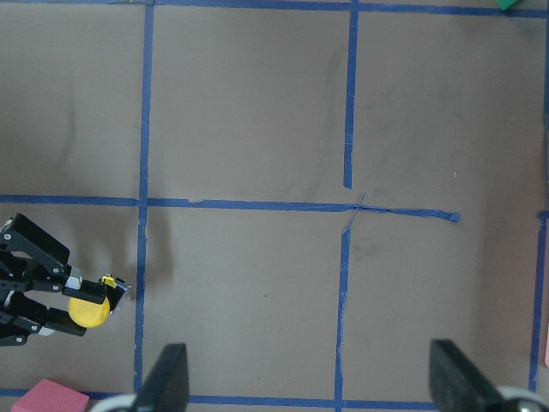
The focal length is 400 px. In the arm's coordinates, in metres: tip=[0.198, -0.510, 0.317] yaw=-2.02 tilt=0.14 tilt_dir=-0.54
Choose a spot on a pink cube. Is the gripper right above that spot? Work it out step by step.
Pink cube: at (48, 396)
Where the gripper would land: (286, 265)
Offset right in the picture: about -0.278 m
Offset up in the picture: about -0.143 m
Picture right, in the arm's axes = (cos(yaw), sin(yaw)) = (cos(-2.02), sin(-2.02)) = (-0.434, -0.901)
Picture up, in the arm's axes = (-sin(yaw), cos(yaw)) = (0.901, -0.434)
Move = offset right * picture right + offset up * picture up = -0.278 * (-0.434, -0.901) + (-0.143) * (0.901, -0.434) = (-0.008, 0.313) m
New position = tip + move = (0.198, -0.510) + (-0.008, 0.313) = (0.190, -0.197) m
Length of the move = sqrt((-0.008)^2 + 0.313^2) = 0.313 m
Lined up (within 0.02 m)? 0.313 >= 0.02, so no
